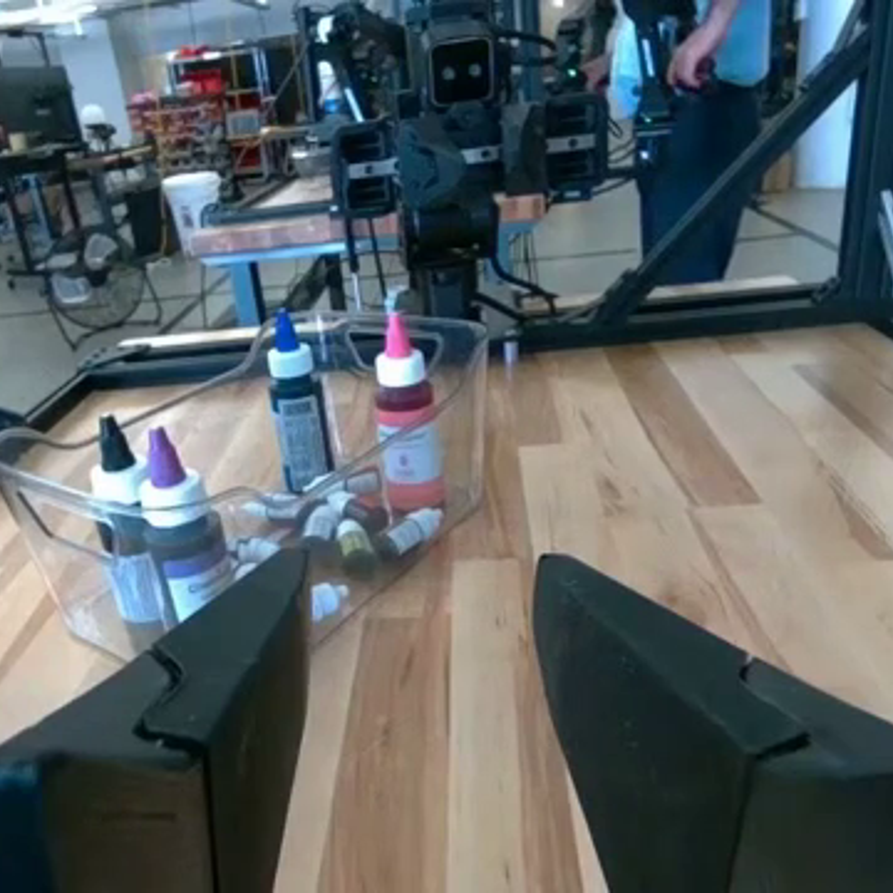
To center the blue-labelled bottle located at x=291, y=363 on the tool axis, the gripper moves 5.8 centimeters left and 6.4 centimeters down.
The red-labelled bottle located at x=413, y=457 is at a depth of 44.9 centimeters.
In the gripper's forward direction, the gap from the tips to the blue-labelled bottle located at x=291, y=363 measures 39.5 centimeters.
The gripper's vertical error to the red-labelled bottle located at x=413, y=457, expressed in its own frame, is 10.0 centimeters down.
